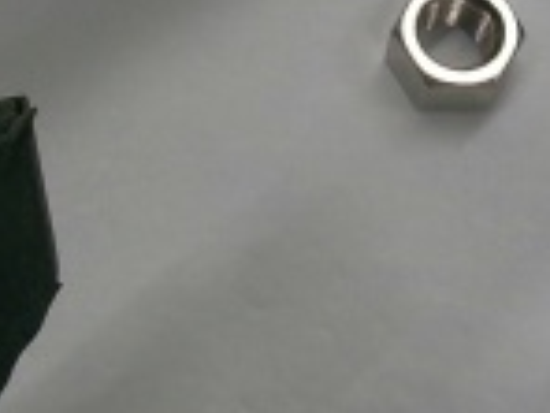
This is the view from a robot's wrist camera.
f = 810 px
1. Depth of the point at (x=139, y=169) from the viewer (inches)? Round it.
That's 6 in.
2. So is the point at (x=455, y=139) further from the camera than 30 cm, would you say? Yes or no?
no
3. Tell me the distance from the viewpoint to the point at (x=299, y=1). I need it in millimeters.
That's 154 mm.
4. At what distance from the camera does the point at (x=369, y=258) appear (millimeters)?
The depth is 141 mm.
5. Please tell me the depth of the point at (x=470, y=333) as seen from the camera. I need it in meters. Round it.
I'd estimate 0.14 m.
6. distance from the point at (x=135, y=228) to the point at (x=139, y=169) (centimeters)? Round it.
1 cm
